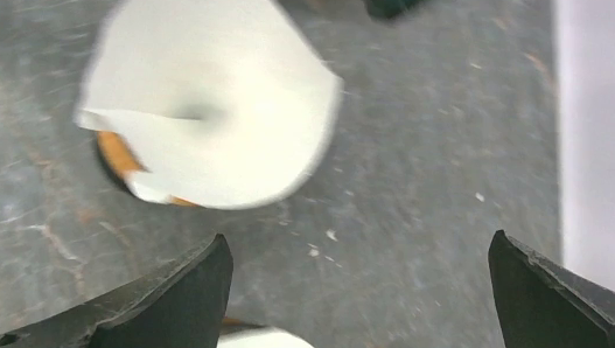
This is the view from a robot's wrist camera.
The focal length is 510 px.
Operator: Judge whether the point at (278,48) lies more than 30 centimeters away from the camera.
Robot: No.
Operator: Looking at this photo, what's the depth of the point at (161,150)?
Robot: 22.9 centimeters.
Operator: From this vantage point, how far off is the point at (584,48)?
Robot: 65.0 centimeters.
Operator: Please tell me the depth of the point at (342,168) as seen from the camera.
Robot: 50.6 centimeters.
